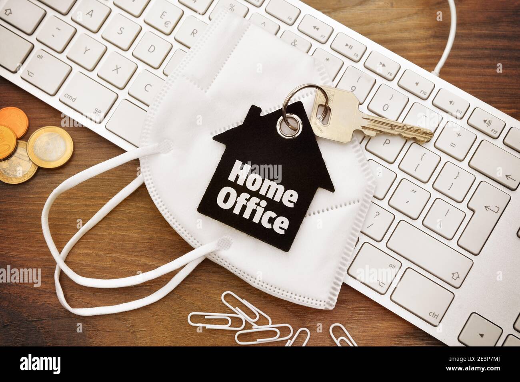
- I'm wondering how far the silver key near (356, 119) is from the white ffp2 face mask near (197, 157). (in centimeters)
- Straight line: 8.1 cm.
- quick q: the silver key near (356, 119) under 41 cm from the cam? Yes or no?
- Yes.
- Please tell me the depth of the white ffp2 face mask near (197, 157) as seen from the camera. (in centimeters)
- Roughly 22.9 cm from the viewpoint.
